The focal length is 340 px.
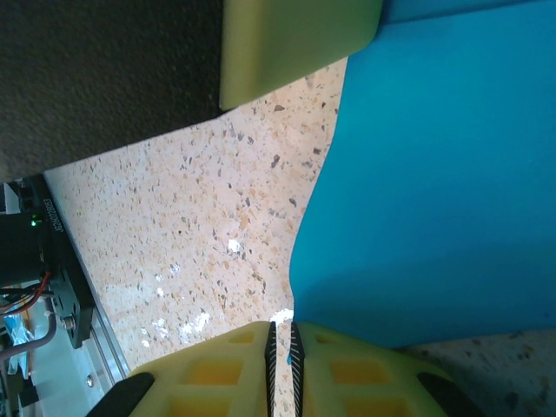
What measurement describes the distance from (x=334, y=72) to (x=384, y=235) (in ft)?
0.127

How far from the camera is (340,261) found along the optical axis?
0.261ft

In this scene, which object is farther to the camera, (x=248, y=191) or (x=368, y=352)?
(x=248, y=191)

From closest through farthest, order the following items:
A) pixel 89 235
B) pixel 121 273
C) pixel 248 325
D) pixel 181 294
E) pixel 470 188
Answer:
pixel 470 188, pixel 248 325, pixel 181 294, pixel 121 273, pixel 89 235

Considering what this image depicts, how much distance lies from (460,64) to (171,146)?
11.0cm

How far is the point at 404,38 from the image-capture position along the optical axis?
0.064m

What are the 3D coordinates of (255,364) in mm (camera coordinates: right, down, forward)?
(-5, 30, 66)

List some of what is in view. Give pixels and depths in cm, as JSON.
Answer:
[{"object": "paper", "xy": [434, 174], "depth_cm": 6.3}]

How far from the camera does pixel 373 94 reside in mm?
70

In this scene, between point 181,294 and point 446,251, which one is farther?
point 181,294

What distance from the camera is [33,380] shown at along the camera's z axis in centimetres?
62.5

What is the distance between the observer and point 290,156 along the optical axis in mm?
92

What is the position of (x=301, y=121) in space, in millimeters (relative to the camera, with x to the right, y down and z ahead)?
(6, -23, 87)

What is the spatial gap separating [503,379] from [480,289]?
1.7 cm

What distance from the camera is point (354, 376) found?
6.8 cm

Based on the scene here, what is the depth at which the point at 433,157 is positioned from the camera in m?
0.063

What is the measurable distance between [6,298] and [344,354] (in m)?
0.338

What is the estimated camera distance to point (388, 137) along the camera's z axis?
0.225ft
